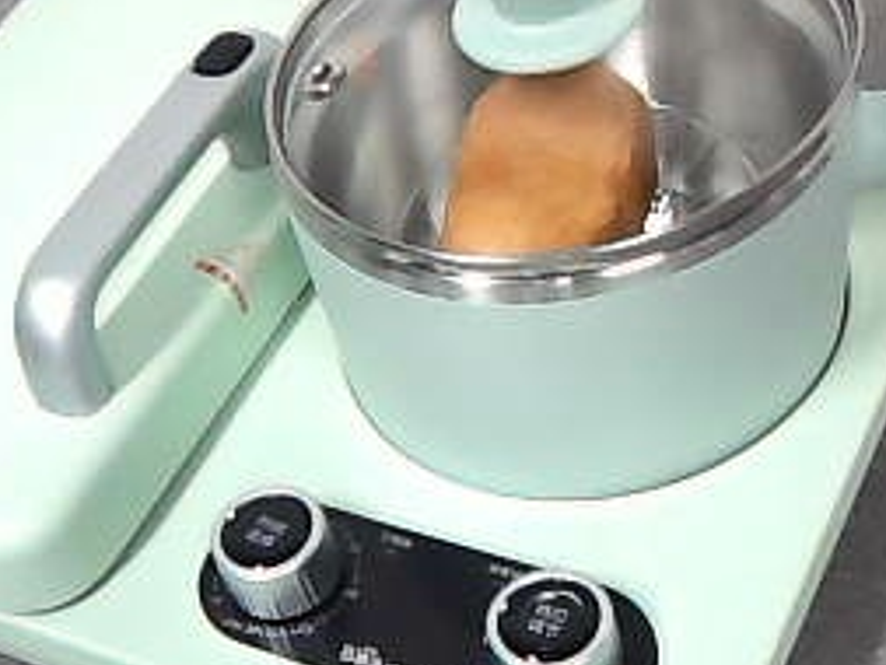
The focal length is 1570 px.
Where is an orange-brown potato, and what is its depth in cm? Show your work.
Pixel: (555, 148)
Opposite edges: (459, 169), (654, 148)
Span in pixels = sqrt((654 - 459)**2 + (169 - 148)**2) = 196 px
Actual span ~ 5.2 cm
Distance from the camera = focal length * actual span / span in pixels = 1570 * 5.2 / 196 = 41.7 cm
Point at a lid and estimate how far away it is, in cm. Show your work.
Pixel: (712, 1)
Opposite edges: (279, 159), (860, 14)
Span in pixels = sqrt((860 - 279)**2 + (159 - 14)**2) = 599 px
Actual span ~ 15.3 cm
Distance from the camera = focal length * actual span / span in pixels = 1570 * 15.3 / 599 = 40.1 cm
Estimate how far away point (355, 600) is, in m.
0.43
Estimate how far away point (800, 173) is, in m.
0.38
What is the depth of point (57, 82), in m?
0.56
